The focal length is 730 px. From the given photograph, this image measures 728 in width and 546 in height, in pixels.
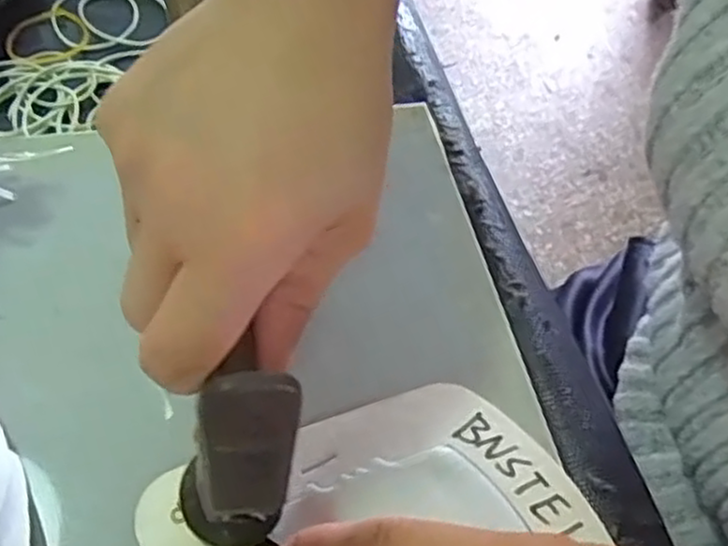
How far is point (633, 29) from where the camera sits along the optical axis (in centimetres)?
168.9

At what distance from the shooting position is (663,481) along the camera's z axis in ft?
1.08

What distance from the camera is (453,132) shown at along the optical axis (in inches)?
14.08

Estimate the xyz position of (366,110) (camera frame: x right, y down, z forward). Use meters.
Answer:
(0.000, -0.045, 0.200)

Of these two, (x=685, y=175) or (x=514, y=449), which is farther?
(x=514, y=449)

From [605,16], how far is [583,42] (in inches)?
5.11

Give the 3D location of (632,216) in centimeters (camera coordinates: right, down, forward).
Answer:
(46.7, -10.2, 133.6)

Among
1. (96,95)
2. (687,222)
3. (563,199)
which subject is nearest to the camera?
(687,222)

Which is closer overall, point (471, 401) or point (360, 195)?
point (360, 195)

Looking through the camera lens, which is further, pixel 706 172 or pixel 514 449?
pixel 514 449

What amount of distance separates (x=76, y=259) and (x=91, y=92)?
11.6 cm

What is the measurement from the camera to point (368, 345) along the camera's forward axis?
0.27 metres

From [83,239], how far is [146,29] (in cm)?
15.9

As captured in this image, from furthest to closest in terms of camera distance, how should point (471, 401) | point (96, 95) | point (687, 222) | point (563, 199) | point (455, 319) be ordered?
1. point (563, 199)
2. point (96, 95)
3. point (455, 319)
4. point (471, 401)
5. point (687, 222)

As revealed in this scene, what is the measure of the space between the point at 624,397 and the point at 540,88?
1.29 m

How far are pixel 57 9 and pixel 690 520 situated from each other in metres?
0.40

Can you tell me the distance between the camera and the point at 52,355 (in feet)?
0.83

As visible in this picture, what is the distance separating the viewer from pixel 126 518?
0.22m

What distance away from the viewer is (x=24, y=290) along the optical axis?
267mm

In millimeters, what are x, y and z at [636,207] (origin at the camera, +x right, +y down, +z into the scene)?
(478, -119, 1347)

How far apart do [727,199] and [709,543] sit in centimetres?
17.0

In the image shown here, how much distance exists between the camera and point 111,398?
0.25 m

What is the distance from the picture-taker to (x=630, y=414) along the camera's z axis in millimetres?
346
